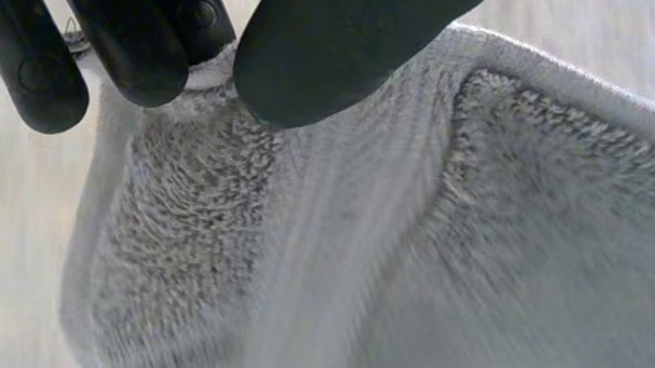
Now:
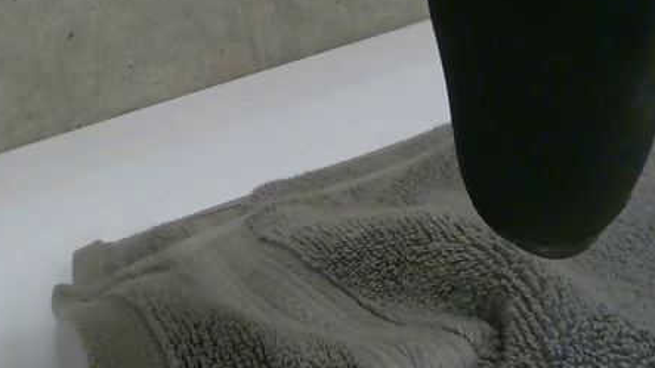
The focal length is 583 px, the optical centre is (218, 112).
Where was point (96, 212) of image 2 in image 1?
out of view
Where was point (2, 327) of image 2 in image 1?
out of view
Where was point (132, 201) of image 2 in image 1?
out of view
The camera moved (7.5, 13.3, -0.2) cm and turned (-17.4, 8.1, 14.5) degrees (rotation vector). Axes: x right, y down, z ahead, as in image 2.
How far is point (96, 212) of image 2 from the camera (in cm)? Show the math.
In image 1: out of view, so can't triangulate
Estimated depth: about 41.7 cm
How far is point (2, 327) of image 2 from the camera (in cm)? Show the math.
In image 1: out of view, so can't triangulate
Estimated depth: about 29.3 cm
